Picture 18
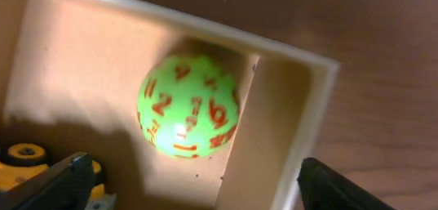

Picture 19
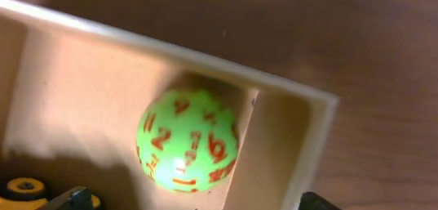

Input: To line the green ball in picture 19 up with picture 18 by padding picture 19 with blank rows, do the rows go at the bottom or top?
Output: bottom
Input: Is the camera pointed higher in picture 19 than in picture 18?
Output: yes
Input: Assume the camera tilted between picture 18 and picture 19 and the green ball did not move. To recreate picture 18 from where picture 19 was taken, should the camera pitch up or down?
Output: down
